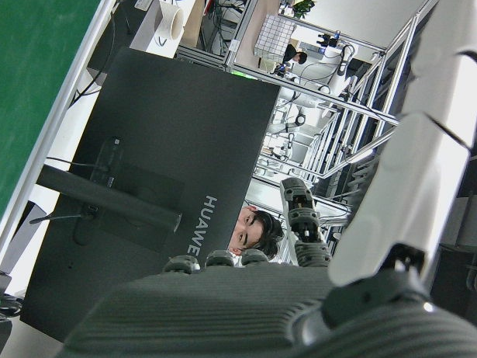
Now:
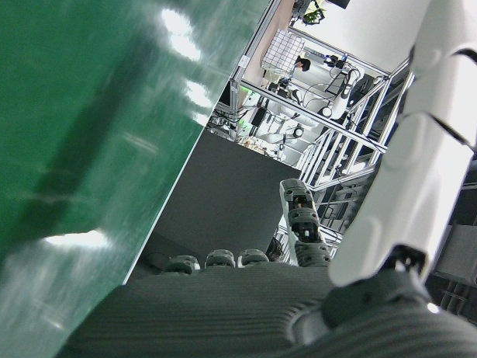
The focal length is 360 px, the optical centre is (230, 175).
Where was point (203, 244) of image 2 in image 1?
[188, 171]
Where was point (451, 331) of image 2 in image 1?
on the gripper
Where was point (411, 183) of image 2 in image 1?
moved
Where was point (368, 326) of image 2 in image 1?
on the gripper
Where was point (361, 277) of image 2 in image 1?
on the gripper
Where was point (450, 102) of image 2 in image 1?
moved
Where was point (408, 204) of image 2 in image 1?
moved
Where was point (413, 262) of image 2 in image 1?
on the gripper
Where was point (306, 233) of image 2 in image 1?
on the gripper
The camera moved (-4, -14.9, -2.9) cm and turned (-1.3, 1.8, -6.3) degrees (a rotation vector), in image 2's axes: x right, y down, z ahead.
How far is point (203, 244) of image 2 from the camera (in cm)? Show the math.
Same point in image 1: (188, 171)
Lens distortion: small
With the camera's turn undone = (188, 171) rotated by (1.3, -1.8, 6.3) degrees = (178, 158)
Parallax in y = 158 - 244 = -86 px
Pixels from centre = 158 - 175 = -17 px
Depth = (focal length · move down - pixels from centre · move ahead) / parallax = (360 · (-14.9) - (-17) · (-2.9)) / (-86) = (-5364 - 49.3) / (-86) = -5413.3 / (-86) = 62.9 cm
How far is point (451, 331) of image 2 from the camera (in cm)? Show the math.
Same point in image 1: it moves with the camera, so can't triangulate
Estimated depth ≈ 6.3 cm
